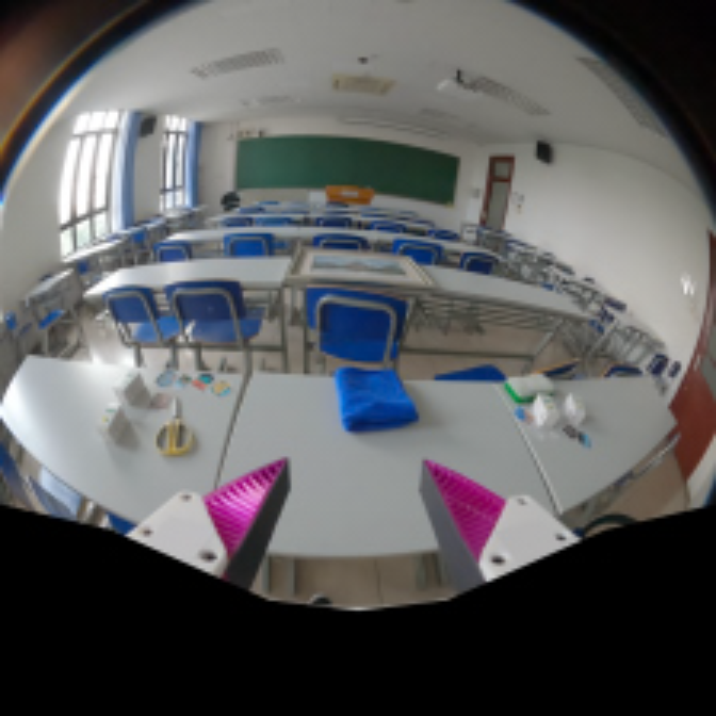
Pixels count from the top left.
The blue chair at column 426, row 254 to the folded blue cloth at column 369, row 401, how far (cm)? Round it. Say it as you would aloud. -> one hundred seventy-nine centimetres
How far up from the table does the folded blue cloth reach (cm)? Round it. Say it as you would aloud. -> four centimetres
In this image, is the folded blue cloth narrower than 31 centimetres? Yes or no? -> yes
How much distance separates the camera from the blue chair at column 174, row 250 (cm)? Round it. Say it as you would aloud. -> one hundred sixty-four centimetres
